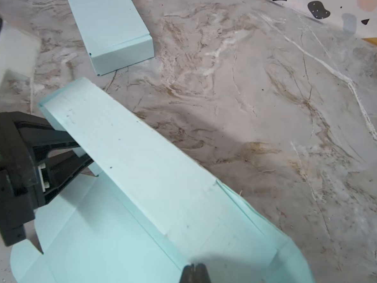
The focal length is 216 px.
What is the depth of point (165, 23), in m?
0.428
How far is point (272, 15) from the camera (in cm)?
45.0
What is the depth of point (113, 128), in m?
0.153
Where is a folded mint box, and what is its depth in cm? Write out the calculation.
Position in the image: (111, 26)
Endpoints: (81, 37), (139, 15)
Size in the image = √((139 - 81)² + (37 - 15)²) = 62 px
Physical size ≈ 10.1 cm
Distance = focal length · physical size / size in the image = 216 · 10.1 / 62 = 35.2 cm
